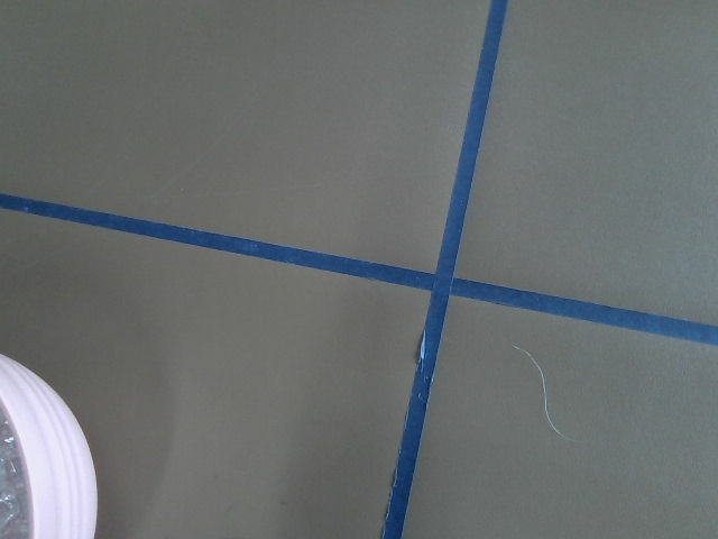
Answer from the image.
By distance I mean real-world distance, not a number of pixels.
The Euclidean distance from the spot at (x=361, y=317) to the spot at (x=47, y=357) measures 20.7 centimeters.
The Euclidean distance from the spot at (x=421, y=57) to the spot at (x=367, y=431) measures 23.1 centimeters.
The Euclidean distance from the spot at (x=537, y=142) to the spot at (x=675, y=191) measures 8.0 centimeters.
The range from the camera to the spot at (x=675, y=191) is 29.0 centimeters.
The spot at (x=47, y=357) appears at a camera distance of 33.5 centimeters.
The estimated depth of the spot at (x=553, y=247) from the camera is 29.5 centimeters.
